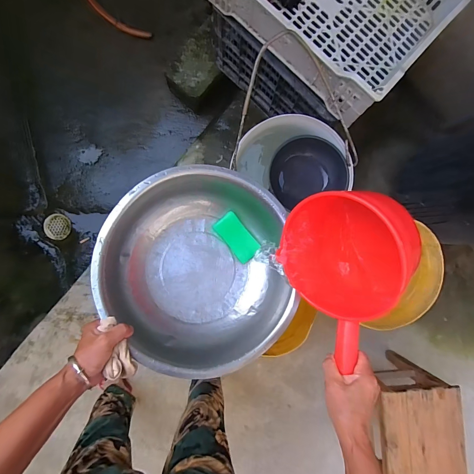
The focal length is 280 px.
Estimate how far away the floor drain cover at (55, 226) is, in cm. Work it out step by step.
Edge pixels: (42, 226), (72, 226)
Real span ≈ 12.7 cm
Span in the image = 72 − 42 = 30 px
Depth = focal length × real span / span in the image = 280 × 12.7 / 30 = 118.5 cm
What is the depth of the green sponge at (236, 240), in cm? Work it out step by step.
Edge pixels: (221, 218), (253, 257)
Real span ≈ 11.0 cm
Span in the image = √((253 − 221)² + (257 − 218)²) = 50 px
Depth = focal length × real span / span in the image = 280 × 11.0 / 50 = 61.6 cm
